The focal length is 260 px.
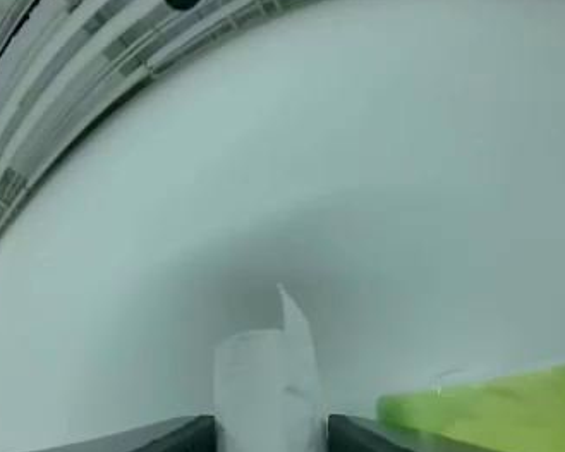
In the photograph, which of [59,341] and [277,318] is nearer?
[277,318]

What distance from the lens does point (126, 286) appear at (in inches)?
11.89

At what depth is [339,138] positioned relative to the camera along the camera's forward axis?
30.2cm

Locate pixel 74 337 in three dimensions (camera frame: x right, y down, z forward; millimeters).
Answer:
(-308, 148, 292)

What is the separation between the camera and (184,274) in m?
0.265

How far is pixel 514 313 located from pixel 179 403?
26.1cm

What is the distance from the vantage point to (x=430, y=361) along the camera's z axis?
0.432 feet

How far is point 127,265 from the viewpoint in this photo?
328 mm

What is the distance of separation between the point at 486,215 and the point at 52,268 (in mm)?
773

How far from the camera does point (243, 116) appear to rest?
45.4 centimetres

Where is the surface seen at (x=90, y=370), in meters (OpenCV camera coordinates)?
(-0.242, 0.166, 0.240)

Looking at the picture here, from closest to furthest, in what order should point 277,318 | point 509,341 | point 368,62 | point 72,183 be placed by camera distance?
point 509,341, point 277,318, point 368,62, point 72,183

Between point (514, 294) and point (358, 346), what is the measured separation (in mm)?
112

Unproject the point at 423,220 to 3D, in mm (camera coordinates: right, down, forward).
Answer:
(111, -8, 195)

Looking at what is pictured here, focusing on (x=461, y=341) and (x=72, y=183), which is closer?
(x=461, y=341)

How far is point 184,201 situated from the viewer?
0.356 meters

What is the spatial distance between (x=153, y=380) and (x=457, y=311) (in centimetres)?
25.9

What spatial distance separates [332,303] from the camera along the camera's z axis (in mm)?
181

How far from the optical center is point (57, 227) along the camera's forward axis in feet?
2.107

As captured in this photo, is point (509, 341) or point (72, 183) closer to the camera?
point (509, 341)

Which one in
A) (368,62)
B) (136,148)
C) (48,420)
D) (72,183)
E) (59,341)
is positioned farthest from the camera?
(72,183)

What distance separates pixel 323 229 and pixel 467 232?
0.379ft

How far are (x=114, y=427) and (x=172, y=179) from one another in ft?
1.199
